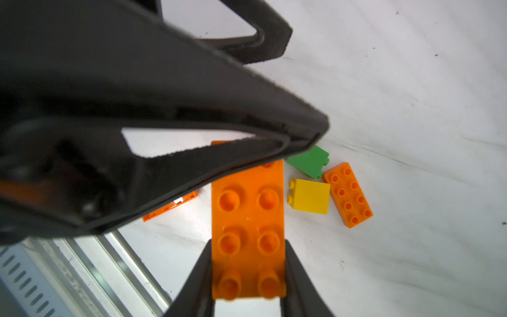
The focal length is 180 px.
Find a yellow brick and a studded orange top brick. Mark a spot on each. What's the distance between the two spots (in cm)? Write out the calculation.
Yellow brick: at (309, 197), depth: about 19.5 cm
Studded orange top brick: at (347, 195), depth: about 20.1 cm
Difference in the image plane: about 4.6 cm
Depth difference = 20.1 - 19.5 = 0.6 cm
Straight-line distance = sqrt(difference in the image plane^2 + depth difference^2) = sqrt(4.6^2 + 0.6^2) = 4.6 cm
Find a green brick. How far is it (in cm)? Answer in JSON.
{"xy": [310, 161], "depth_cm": 19.7}
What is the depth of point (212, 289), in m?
0.076
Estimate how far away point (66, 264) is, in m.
0.206
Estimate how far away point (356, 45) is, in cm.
22.0
